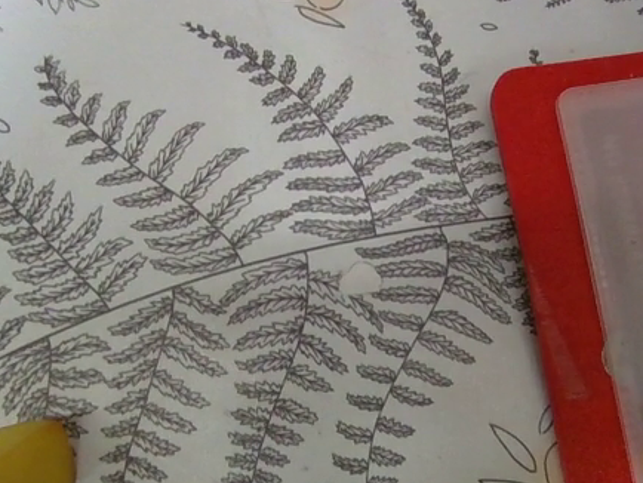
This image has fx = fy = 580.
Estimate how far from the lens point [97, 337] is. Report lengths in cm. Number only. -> 10.3
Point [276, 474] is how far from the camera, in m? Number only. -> 0.098
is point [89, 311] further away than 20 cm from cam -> nope
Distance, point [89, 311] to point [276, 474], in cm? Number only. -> 4.3
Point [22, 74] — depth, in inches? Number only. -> 4.5
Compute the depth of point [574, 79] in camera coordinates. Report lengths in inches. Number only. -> 4.2
